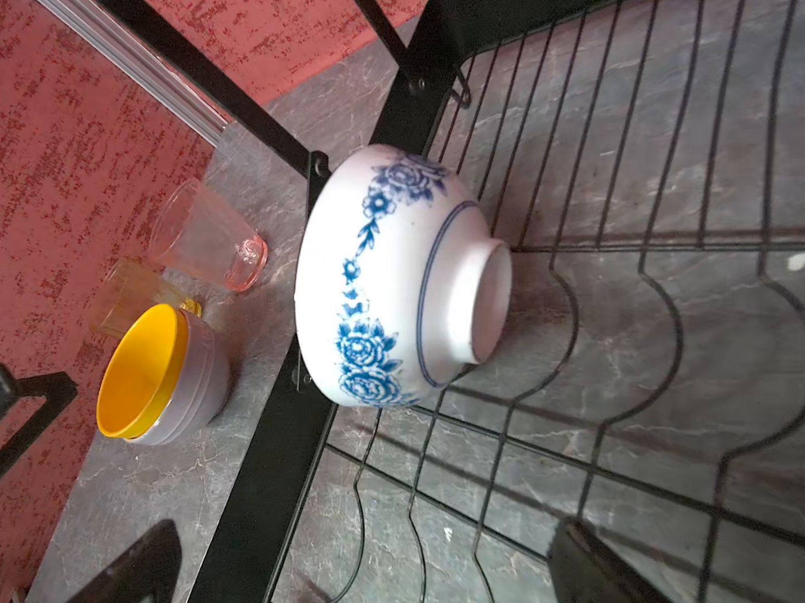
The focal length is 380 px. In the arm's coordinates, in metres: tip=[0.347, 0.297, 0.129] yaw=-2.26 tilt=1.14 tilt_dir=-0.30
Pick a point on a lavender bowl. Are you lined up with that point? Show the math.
Lavender bowl: at (206, 380)
Spot straight below the gripper: (517, 552)
Error right in the picture ≈ -0.216 m
Error up in the picture ≈ 0.122 m
Picture right, in the arm's axes = (cos(yaw), sin(yaw)) = (cos(-2.26), sin(-2.26)) = (-0.636, -0.772)
Picture up, in the arm's axes = (-sin(yaw), cos(yaw)) = (0.772, -0.636)
Move = error right * picture right + error up * picture up = -0.216 * (-0.636, -0.772) + 0.122 * (0.772, -0.636) = (0.232, 0.089) m
Goal = tip + move = (0.347, 0.297) + (0.232, 0.089) = (0.579, 0.386) m
Distance to move = sqrt(0.232^2 + 0.089^2) = 0.248 m
Lined up (within 0.02 m)? 0.248 >= 0.02, so no
